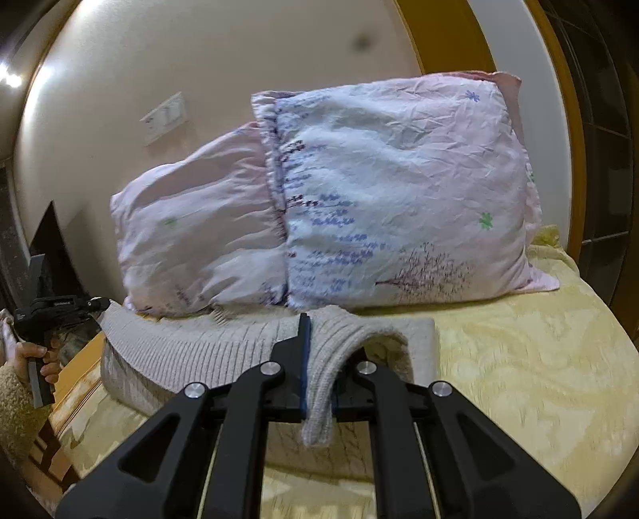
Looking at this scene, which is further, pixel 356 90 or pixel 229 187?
pixel 229 187

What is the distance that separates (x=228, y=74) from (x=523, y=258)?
66.8 centimetres

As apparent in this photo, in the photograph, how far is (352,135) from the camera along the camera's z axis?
0.318m

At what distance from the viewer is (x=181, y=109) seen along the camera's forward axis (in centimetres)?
43.8

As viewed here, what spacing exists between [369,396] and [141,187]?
1.780 feet

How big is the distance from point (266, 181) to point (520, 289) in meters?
0.461

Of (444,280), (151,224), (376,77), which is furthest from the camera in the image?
(151,224)

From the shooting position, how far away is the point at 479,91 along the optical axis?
253 mm

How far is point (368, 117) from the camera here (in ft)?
0.993

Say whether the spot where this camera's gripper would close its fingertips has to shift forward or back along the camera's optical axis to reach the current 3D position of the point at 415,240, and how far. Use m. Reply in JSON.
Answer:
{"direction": "forward", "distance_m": 0.171}

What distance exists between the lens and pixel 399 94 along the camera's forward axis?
11.38 inches

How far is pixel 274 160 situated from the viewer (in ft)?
1.255

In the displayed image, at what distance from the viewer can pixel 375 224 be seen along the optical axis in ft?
1.033

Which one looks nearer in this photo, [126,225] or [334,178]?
[334,178]

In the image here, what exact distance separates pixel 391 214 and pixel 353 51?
339 mm

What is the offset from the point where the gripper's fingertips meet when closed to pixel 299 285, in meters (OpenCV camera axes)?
(-0.031, 0.003, 0.250)

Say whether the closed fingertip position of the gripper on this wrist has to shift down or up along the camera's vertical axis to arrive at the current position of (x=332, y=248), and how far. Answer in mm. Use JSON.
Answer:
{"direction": "up", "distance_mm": 54}

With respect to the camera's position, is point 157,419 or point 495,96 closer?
point 157,419

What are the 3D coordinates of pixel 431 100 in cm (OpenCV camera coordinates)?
(16.4, -23.1, 27.2)

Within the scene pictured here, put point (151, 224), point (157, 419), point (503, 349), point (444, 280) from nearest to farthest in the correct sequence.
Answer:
point (157, 419), point (503, 349), point (444, 280), point (151, 224)

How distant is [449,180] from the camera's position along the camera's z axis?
27.2cm

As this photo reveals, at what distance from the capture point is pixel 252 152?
0.377 metres

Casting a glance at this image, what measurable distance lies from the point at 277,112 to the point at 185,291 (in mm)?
394

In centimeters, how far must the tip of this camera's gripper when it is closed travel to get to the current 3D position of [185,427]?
9.0

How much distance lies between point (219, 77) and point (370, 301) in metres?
0.549

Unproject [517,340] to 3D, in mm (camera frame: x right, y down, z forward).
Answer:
(256, 103, 225)

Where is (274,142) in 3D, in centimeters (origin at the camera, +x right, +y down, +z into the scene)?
(-7.5, -20.3, 38.3)
